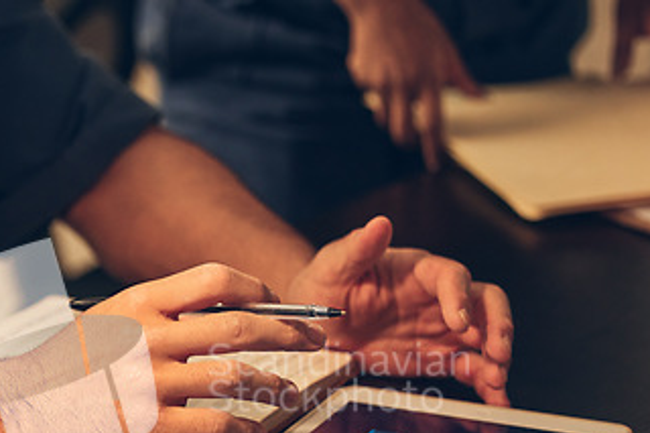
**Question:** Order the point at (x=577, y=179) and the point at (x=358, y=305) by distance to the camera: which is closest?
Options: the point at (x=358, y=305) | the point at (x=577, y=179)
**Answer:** the point at (x=358, y=305)

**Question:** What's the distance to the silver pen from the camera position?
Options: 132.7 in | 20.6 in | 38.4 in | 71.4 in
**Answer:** 38.4 in

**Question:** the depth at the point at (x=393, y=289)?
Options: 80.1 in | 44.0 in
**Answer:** 44.0 in

